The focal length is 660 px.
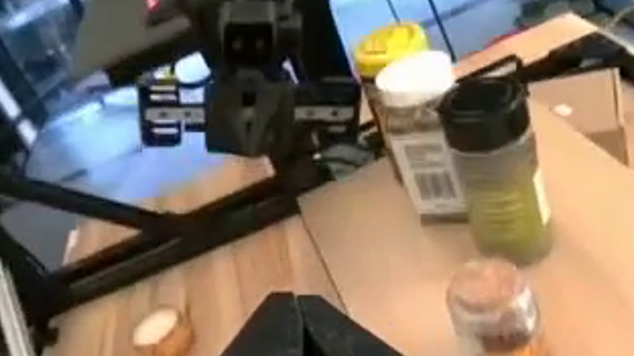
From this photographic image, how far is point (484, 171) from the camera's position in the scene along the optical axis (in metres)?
0.381

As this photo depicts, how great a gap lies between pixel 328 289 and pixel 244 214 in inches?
6.82

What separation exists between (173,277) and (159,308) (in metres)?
0.053

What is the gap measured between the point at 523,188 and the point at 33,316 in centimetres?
62.4

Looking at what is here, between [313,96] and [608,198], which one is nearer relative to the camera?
[608,198]

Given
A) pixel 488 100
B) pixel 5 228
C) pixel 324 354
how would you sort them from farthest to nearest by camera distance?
pixel 5 228
pixel 488 100
pixel 324 354

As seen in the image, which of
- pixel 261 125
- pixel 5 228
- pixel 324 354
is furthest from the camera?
pixel 5 228

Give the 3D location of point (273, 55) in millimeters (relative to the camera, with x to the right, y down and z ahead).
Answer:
(-38, -100, 550)

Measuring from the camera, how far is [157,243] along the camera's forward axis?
0.806m

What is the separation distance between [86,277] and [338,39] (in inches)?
21.23

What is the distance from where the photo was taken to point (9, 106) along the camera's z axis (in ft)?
10.163

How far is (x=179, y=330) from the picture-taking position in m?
0.641

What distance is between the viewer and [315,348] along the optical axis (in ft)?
0.277

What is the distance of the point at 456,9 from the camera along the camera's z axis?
9.332ft

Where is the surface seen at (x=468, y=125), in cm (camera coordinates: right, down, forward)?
(7.9, -2.8, 36.6)

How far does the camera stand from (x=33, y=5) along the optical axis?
3107mm

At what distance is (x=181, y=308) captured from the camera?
0.712 m

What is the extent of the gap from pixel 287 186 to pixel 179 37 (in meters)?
0.367

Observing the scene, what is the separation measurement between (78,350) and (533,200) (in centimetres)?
54.4

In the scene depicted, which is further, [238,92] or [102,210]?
[102,210]

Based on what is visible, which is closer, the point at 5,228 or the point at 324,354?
the point at 324,354

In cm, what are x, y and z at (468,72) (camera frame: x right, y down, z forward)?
(18.9, -13.3, 87.5)

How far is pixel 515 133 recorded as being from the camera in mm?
366
